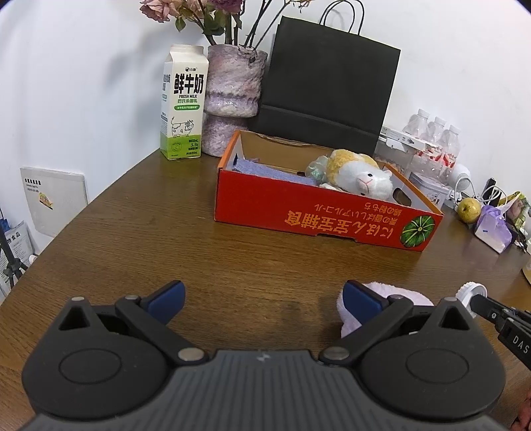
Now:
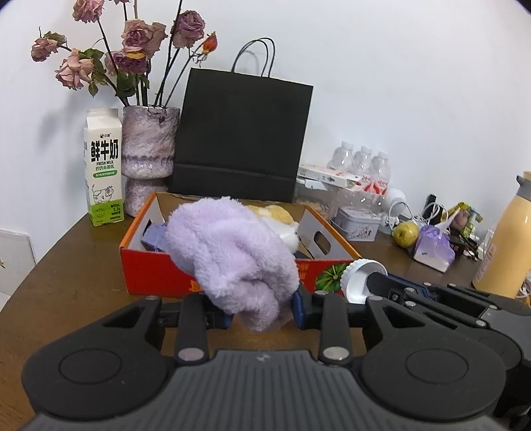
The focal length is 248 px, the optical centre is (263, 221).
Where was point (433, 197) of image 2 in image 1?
[493, 181]
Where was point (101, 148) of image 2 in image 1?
[186, 81]
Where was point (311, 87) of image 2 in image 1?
[399, 50]
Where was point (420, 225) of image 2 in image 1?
[481, 204]
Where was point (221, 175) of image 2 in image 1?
[307, 122]
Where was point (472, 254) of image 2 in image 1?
[522, 245]
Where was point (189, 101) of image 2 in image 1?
[279, 47]
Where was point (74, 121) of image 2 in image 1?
[147, 62]
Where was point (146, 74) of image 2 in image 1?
[239, 14]
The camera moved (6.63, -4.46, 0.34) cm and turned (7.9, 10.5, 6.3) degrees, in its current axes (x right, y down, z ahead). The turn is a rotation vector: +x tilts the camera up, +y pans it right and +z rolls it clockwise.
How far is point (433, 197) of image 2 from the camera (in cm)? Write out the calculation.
In image 1: (493, 181)
Lens distortion: too large to triangulate
Estimated depth ≈ 72.2 cm
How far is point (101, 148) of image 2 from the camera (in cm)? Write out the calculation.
In image 1: (186, 81)
Lens distortion: too large to triangulate
Estimated depth ≈ 37.7 cm
